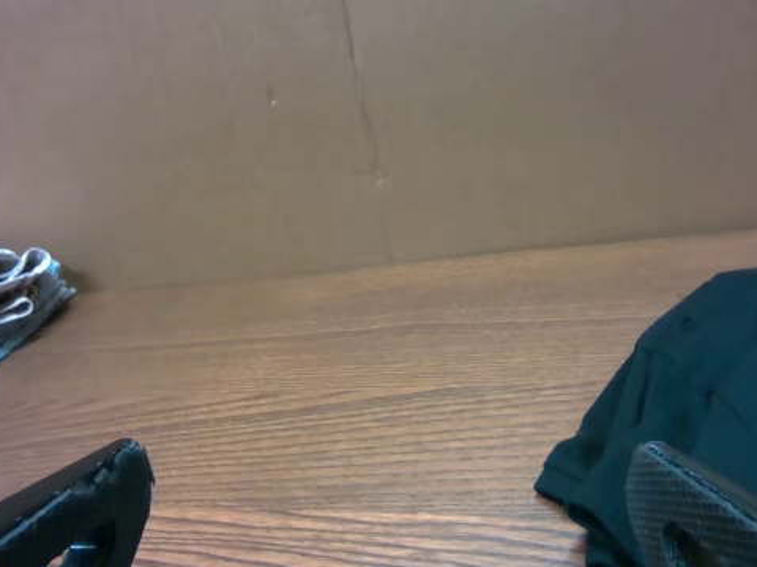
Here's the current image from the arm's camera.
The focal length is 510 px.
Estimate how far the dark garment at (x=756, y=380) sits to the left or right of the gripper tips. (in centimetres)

Right by 22.8cm.

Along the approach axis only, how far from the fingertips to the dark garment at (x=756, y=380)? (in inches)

7.5in.

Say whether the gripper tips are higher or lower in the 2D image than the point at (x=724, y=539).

Higher.

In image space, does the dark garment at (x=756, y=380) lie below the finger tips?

No.

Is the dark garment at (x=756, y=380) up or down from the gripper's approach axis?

Down.

